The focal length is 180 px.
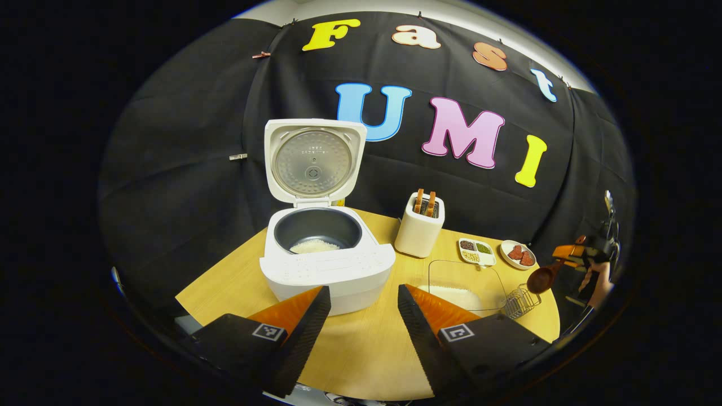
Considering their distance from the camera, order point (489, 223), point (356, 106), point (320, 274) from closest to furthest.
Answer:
point (320, 274), point (356, 106), point (489, 223)

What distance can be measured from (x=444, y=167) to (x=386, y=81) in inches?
19.34

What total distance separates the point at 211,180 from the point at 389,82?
0.957 meters

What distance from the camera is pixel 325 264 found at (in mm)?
248

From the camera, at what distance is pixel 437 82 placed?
52.3cm

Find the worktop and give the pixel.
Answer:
[361, 344]

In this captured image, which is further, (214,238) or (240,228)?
(240,228)

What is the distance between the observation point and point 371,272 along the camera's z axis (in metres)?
0.249

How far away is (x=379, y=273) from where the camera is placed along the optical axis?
9.93 inches

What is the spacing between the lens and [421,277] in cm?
46.6

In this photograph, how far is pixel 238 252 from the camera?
17.35 inches

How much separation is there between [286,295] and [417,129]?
2.447ft

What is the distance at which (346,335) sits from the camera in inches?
11.08

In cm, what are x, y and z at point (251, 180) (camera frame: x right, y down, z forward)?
(-62.0, -17.1, 85.0)

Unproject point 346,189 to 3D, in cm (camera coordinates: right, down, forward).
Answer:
(-4.7, -5.5, 48.7)

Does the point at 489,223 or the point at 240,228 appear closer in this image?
the point at 489,223

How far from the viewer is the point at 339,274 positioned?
23.7cm

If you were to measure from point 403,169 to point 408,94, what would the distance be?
37.5cm
